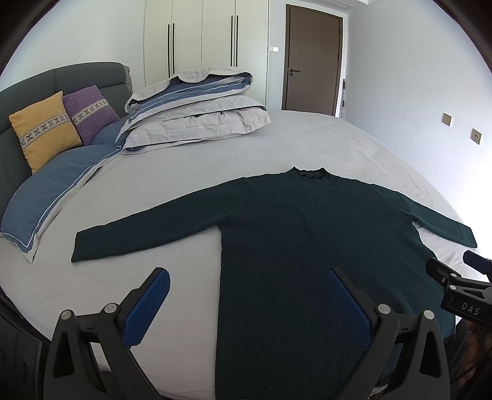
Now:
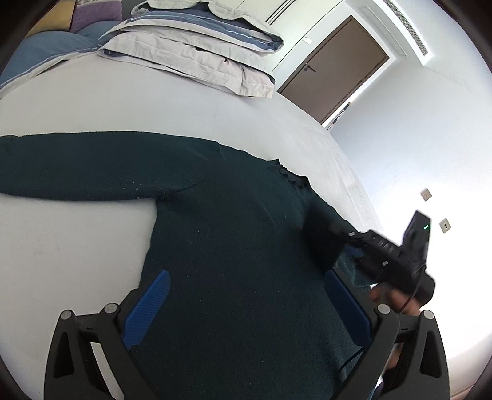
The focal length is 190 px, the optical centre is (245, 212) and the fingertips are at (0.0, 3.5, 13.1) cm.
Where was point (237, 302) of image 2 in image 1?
[288, 264]
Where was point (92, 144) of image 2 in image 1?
[163, 211]
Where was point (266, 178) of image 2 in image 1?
[289, 184]
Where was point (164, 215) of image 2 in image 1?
[226, 231]
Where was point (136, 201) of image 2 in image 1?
[206, 230]
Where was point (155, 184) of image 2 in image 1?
[214, 217]
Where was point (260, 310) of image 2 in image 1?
[307, 265]
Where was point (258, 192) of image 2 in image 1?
[285, 195]
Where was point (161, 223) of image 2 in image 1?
[225, 237]
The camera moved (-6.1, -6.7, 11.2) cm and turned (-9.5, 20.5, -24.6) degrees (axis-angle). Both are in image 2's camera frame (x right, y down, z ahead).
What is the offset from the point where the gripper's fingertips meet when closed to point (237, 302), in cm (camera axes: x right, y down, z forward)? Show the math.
Match in image 1: (288, 264)
Lens distortion: small
Without the rotation = (288, 264) rotated by (9.5, -20.5, 24.6) degrees = (203, 230)
Disparity in y = 230 - 302 = -72 px
Pixels from centre = 230 - 212 = 18 px
Depth = (focal length * move down - pixels from centre * move ahead) / disparity = (190 * (-6.7) - 18 * 11.2) / (-72) = (-1273 - 201.6) / (-72) = -1474.6 / (-72) = 20.5 cm
Right of the camera: about -1.0 cm
Down from the camera: about 10.6 cm
From the fingertips = (right, down, depth) - fingertips = (-1.0, 10.6, 20.5) - (0.0, 3.5, 13.1) = (-1.0, 7.1, 7.4) cm
Between the fingers? no
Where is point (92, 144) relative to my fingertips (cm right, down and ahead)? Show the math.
Match in image 1: (163, 211)
Lens distortion: too large to triangulate
Depth: about 18.8 cm
Right of the camera: about -21.5 cm
Down from the camera: about -9.5 cm
From the fingertips = (right, down, depth) - fingertips = (-21.5, -9.5, 18.8) - (0.0, 3.5, 13.1) = (-21.5, -13.0, 5.7) cm
Between the fingers? no
